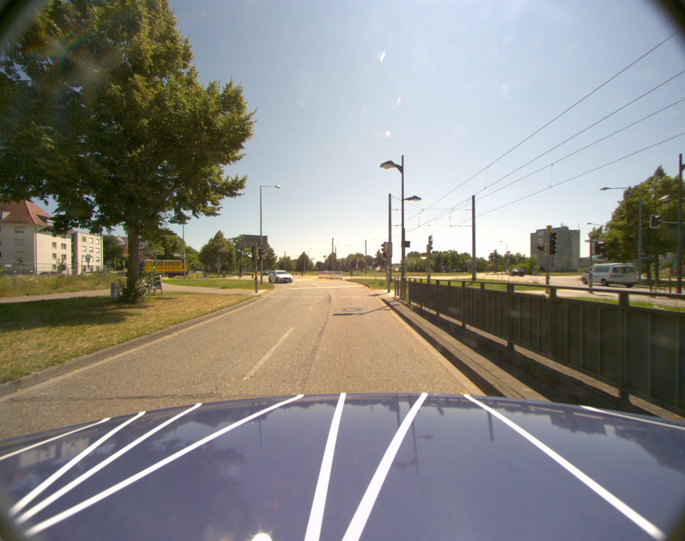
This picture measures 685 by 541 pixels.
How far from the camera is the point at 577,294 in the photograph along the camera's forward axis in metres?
14.0

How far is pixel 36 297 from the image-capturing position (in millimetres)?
13921

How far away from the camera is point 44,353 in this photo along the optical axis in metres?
4.60

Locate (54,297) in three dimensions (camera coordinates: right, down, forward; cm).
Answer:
(-1694, 142, 1410)

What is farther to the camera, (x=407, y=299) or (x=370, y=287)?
(x=370, y=287)

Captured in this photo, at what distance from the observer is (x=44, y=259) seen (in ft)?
181

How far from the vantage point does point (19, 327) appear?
6930 mm

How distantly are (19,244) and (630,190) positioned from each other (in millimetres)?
104660

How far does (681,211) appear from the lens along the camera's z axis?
2275 centimetres

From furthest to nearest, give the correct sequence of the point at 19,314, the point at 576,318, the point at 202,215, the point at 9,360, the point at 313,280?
the point at 313,280 > the point at 202,215 > the point at 19,314 > the point at 576,318 > the point at 9,360

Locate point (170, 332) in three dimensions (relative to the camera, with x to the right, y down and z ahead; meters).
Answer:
(-4.46, 1.52, 6.19)

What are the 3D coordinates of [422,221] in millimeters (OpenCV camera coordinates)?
(7453, -4901, 22783)

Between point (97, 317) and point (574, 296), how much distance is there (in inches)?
853

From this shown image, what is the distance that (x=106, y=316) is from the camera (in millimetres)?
8396

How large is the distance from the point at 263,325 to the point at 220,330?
1.15 m

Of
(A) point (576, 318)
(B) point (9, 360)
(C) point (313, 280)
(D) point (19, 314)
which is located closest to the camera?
(B) point (9, 360)

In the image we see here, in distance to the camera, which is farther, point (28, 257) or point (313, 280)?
point (28, 257)

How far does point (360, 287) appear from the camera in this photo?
1898 centimetres

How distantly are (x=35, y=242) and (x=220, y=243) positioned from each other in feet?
123

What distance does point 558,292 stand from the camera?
15.4 metres

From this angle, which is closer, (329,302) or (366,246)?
(329,302)

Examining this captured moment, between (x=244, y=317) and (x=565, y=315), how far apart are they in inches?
429

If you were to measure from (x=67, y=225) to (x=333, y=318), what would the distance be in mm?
12346
